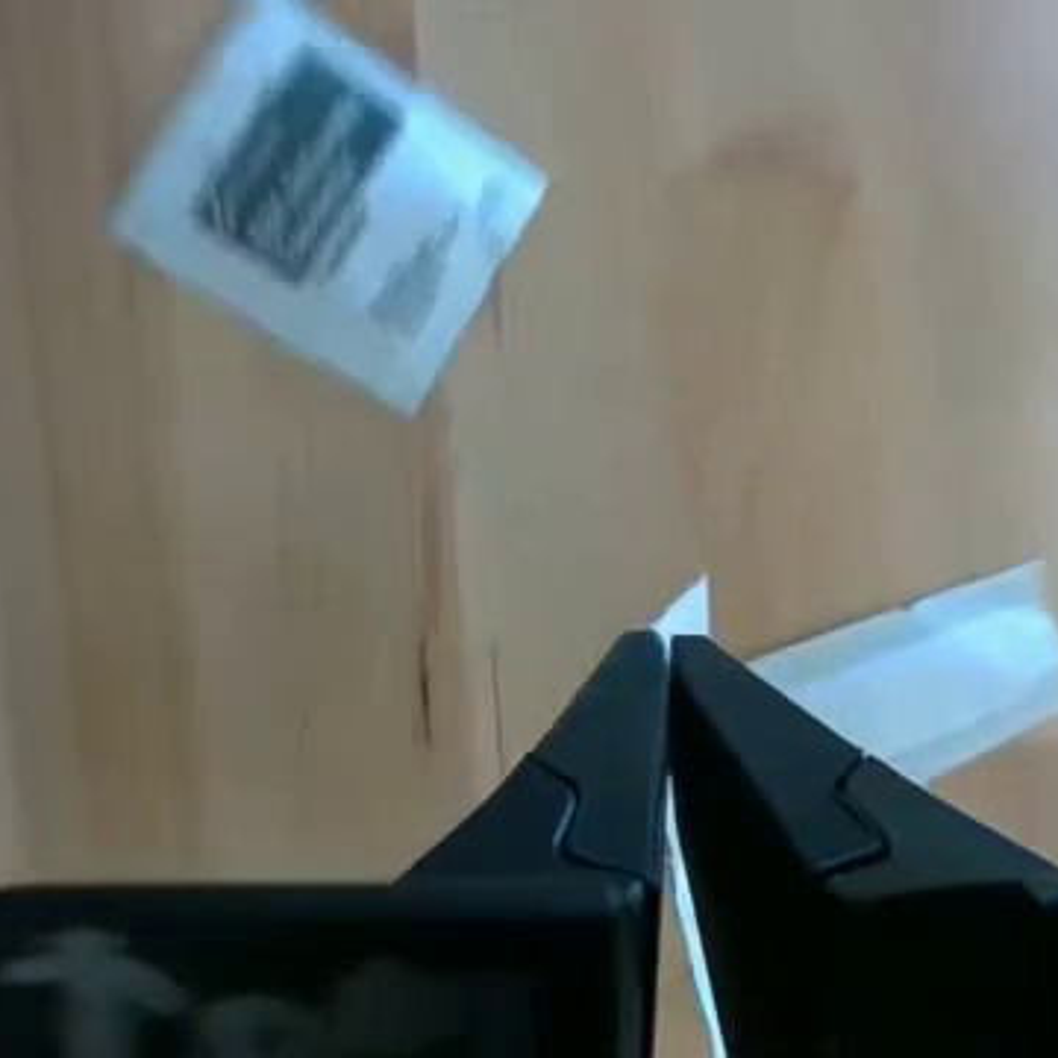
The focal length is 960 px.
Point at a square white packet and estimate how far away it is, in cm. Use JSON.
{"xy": [327, 204], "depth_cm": 16.2}
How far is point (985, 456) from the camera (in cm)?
20.2
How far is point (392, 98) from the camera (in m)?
0.167
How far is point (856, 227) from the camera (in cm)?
19.5
